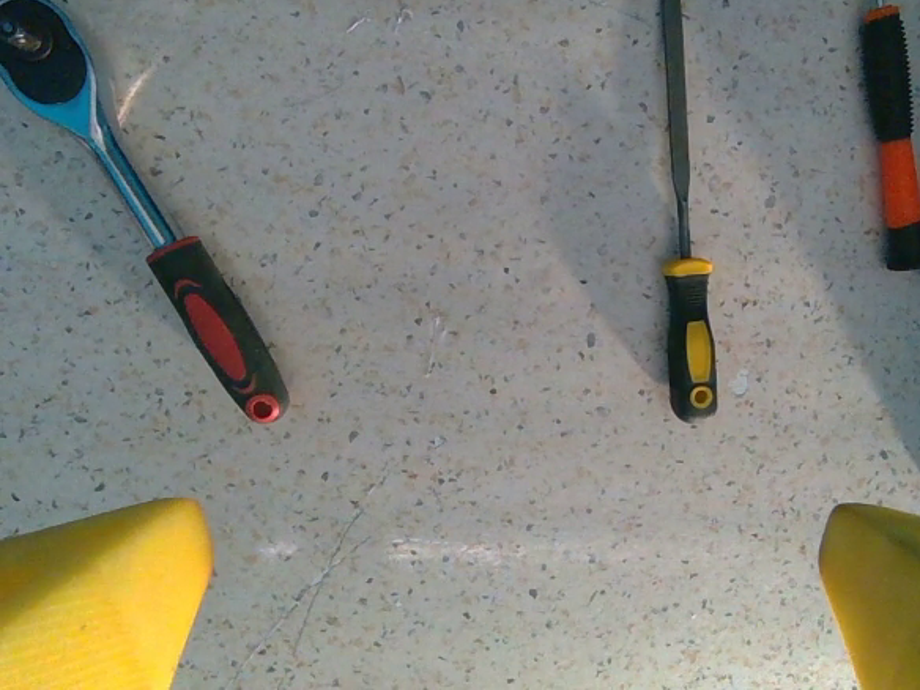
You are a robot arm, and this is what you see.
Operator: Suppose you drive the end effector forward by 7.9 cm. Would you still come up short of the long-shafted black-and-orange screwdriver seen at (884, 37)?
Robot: yes
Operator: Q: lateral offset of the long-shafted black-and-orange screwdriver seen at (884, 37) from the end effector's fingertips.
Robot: 13.0 cm right
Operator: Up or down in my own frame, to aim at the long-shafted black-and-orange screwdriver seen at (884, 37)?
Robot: up
